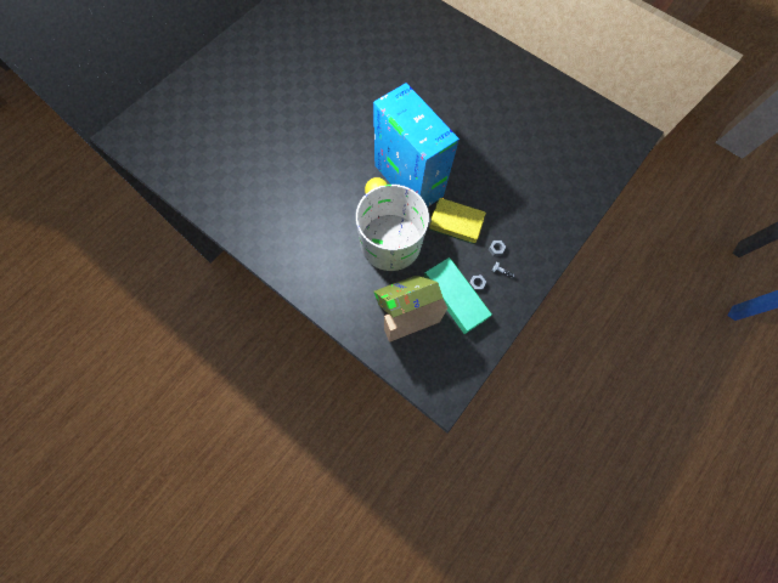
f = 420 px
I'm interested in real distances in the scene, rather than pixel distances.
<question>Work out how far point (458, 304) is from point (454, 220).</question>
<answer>Roughly 0.204 m</answer>
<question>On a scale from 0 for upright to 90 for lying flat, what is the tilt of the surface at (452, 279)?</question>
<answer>Roughly 90 degrees</answer>
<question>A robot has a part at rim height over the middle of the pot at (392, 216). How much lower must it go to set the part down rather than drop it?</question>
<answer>Roughly 0.123 m</answer>
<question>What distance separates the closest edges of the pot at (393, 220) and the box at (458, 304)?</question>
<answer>Roughly 0.042 m</answer>
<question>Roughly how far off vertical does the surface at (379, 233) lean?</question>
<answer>Roughly 90 degrees</answer>
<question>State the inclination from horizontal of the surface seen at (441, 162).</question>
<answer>Roughly 90 degrees</answer>
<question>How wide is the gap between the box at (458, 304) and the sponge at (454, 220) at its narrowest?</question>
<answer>Roughly 0.067 m</answer>
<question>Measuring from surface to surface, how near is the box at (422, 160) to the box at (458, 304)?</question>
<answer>Roughly 0.142 m</answer>
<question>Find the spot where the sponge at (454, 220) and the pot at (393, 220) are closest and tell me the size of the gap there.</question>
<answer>Roughly 0.025 m</answer>
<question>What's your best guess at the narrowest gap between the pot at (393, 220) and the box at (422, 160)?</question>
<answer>Roughly 0.022 m</answer>
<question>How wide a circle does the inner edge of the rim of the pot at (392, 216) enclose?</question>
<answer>Roughly 0.145 m</answer>
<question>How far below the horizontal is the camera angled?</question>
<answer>Roughly 72 degrees</answer>
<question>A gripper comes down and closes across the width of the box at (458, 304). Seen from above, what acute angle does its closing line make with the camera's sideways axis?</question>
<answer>Roughly 37 degrees</answer>
